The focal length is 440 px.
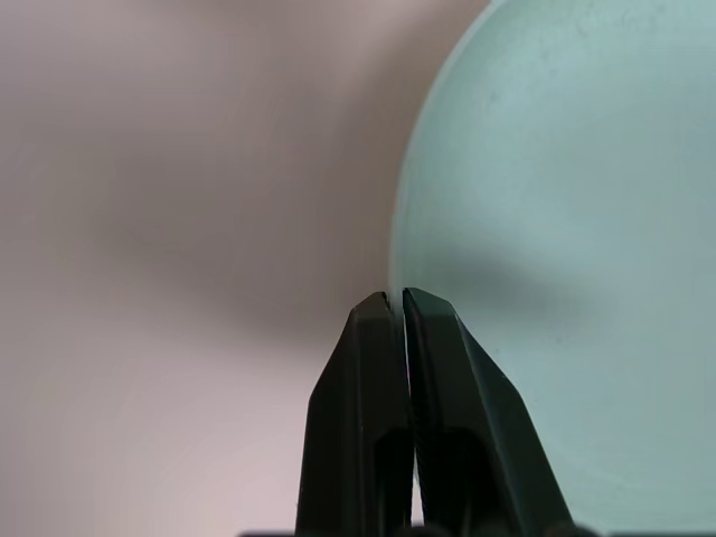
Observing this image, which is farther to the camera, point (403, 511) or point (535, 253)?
point (535, 253)

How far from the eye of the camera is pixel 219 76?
4.31 inches

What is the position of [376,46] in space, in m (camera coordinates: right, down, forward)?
(0.006, -0.058, 0.115)

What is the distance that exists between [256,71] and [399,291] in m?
0.066

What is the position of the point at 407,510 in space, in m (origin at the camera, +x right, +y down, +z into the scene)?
(0.009, 0.038, 0.069)

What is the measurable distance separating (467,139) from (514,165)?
14mm

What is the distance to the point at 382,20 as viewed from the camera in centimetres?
11.5

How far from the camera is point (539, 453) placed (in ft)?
0.205

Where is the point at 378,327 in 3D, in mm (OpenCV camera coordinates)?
(5, 10, 78)

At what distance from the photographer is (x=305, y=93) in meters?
0.112

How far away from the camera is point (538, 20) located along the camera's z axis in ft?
0.355

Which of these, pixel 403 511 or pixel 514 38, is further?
pixel 514 38

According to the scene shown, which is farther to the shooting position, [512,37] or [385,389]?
[512,37]

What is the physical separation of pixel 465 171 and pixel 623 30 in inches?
2.21

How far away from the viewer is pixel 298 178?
0.112 meters

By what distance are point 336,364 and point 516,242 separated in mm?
64

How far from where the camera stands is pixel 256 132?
11.2 centimetres

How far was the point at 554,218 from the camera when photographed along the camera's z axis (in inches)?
4.47

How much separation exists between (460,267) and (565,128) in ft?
0.149

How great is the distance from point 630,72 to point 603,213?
0.038 metres

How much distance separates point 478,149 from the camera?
110 millimetres
